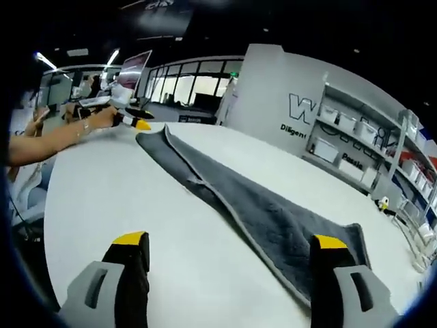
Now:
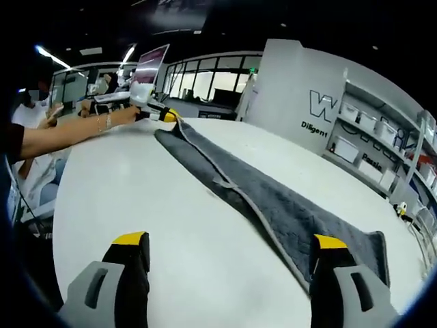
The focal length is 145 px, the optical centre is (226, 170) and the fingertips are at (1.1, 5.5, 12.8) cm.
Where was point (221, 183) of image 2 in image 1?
[195, 180]
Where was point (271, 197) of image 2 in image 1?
[241, 193]
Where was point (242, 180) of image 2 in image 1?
[216, 179]
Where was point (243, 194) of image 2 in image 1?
[214, 190]
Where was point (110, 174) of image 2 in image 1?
[95, 176]
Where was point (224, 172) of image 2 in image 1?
[199, 171]
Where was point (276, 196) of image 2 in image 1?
[246, 192]
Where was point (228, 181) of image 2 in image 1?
[201, 179]
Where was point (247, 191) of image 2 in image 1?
[218, 188]
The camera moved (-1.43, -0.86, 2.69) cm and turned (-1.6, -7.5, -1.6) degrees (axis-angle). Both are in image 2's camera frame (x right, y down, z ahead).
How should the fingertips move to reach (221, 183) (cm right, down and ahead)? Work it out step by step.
Match in image 1: (195, 180)
Lens distortion: small
Corrected for the turn = (195, 180) rotated by (1.6, 7.5, 1.6) degrees = (214, 175)
Disparity in y = 175 - 183 = -8 px, too small to triangulate
Estimated depth: about 26.3 cm
Right of the camera = (x - centre x) * depth / focal length = (221 - 226) * 26.3 / 145 = -0.9 cm
Down from the camera = (y - centre y) * depth / focal length = (183 - 170) * 26.3 / 145 = 2.4 cm
From the fingertips = (right, down, depth) - fingertips = (-0.9, 2.4, 26.3) - (1.1, 5.5, 12.8) = (-2.0, -3.1, 13.5) cm
Between the fingers? no
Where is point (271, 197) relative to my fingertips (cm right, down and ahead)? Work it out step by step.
Match in image 1: (241, 193)
Lens distortion: too large to triangulate
Estimated depth: about 24.6 cm
Right of the camera: about 7.9 cm
Down from the camera: about 4.7 cm
From the fingertips = (right, down, depth) - fingertips = (7.9, 4.7, 24.6) - (1.1, 5.5, 12.8) = (6.8, -0.8, 11.8) cm
Between the fingers? no
